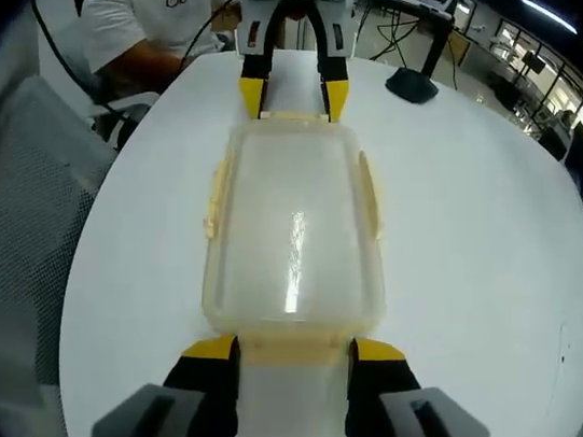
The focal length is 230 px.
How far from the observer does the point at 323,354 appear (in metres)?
0.107

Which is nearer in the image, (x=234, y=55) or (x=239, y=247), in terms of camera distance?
(x=239, y=247)

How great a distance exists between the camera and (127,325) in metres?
0.116

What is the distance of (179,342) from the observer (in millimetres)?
116

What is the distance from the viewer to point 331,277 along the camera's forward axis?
140 mm

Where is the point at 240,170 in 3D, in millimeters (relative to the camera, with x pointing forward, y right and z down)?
(179, -41, -39)

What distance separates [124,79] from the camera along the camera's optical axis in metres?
0.384

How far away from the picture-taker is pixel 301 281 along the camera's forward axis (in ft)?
0.440

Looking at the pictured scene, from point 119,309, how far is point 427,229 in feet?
0.813

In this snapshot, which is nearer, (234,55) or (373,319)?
(373,319)

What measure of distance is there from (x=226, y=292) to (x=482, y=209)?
0.254m

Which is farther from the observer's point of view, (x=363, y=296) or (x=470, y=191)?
(x=470, y=191)

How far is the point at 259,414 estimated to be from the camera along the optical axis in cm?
9.8

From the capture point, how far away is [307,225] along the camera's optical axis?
0.518 ft

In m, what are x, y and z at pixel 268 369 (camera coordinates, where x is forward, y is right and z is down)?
(0.109, -0.013, 0.087)

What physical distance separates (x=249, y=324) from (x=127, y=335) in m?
0.093

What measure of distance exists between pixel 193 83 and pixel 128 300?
0.929 feet
